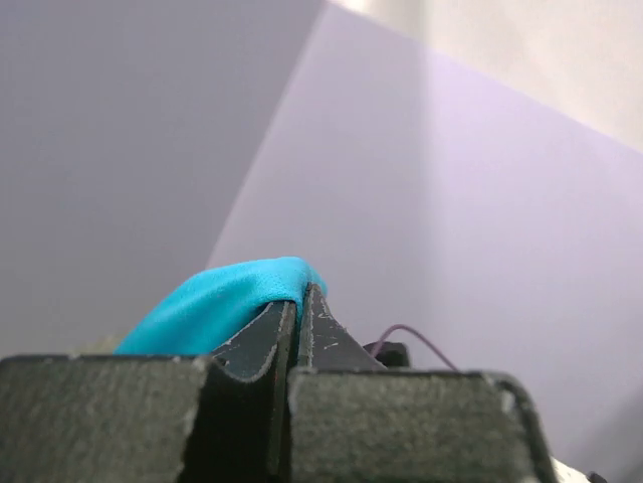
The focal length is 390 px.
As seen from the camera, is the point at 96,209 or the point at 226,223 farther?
the point at 226,223

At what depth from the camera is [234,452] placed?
0.165ft

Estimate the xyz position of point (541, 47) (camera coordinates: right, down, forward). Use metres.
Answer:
(0.417, -0.370, 0.734)

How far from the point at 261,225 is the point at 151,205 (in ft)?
0.973

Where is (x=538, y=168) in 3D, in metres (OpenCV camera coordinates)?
(0.417, -0.144, 0.747)

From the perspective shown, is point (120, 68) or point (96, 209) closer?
point (120, 68)

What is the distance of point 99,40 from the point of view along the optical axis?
552 millimetres

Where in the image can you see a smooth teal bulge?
[216,302]

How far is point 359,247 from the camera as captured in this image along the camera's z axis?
0.914 m

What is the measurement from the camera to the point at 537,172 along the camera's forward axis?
2.456 feet

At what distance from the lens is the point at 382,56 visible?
0.852 meters

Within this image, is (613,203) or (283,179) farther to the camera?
(283,179)

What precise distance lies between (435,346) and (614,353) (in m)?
0.324

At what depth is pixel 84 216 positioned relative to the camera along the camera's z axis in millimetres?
683

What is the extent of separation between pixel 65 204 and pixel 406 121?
667 millimetres

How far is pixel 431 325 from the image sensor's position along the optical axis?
0.860 metres

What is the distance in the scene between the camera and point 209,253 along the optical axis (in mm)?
1067

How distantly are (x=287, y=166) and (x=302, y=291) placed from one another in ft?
2.849
